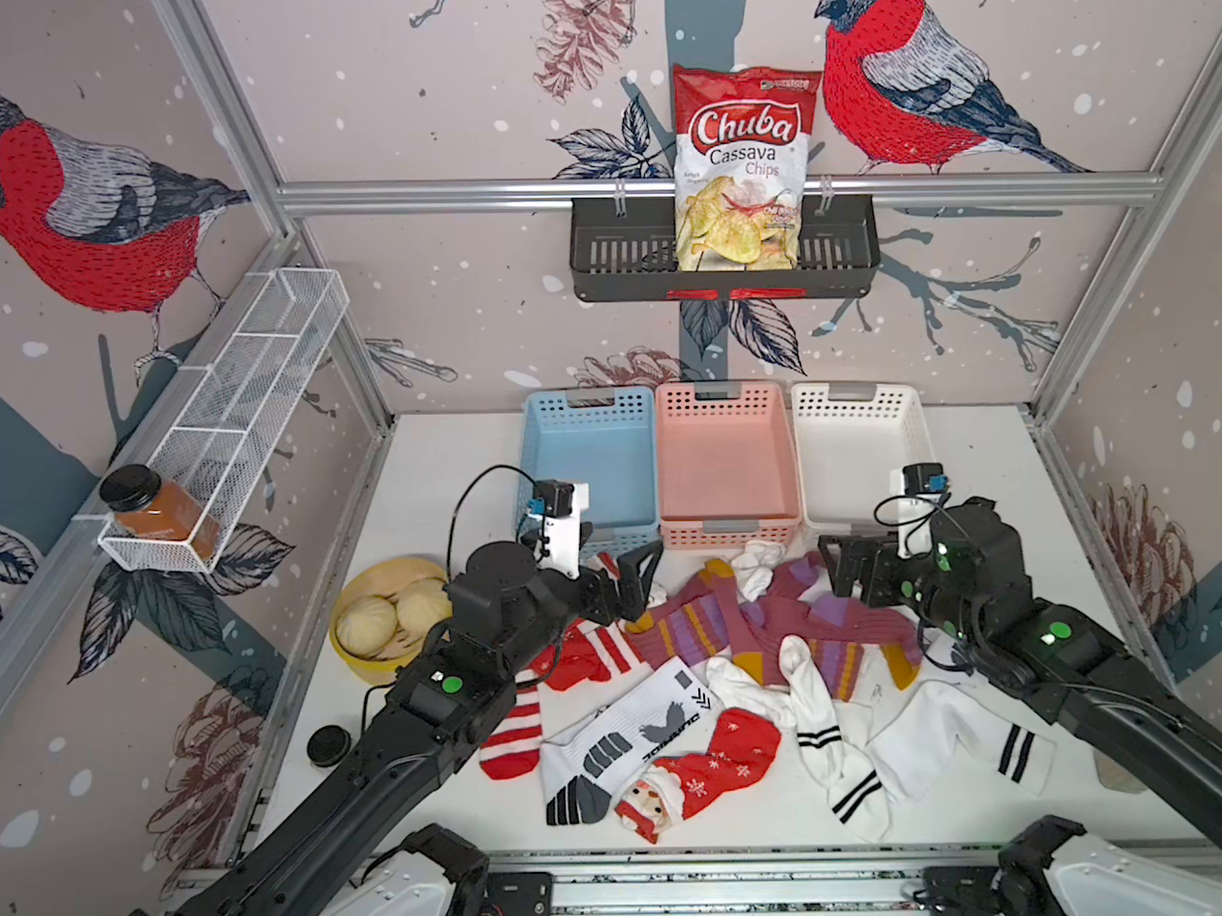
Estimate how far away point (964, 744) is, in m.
0.842
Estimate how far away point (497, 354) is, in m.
1.203
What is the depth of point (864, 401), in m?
1.187
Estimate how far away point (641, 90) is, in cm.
88.5
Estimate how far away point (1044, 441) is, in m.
1.229
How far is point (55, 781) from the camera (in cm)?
64.2
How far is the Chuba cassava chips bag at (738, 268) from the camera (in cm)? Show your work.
Physical span ≈ 15.6 cm
Opposite edges: (677, 267), (798, 268)
Span in the image = √((798 - 677)² + (268 - 267)²) = 121 px
Focal length ≈ 690 px
Distance = focal length × physical span / span in the image = 690 × 15.6 / 121 = 89.0 cm
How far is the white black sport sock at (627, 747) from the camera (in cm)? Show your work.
Physical span ≈ 23.2 cm
Opposite edges: (543, 798), (711, 696)
Span in the image = √((711 - 543)² + (798 - 696)²) = 197 px
Distance = focal length × physical span / span in the image = 690 × 23.2 / 197 = 81.3 cm
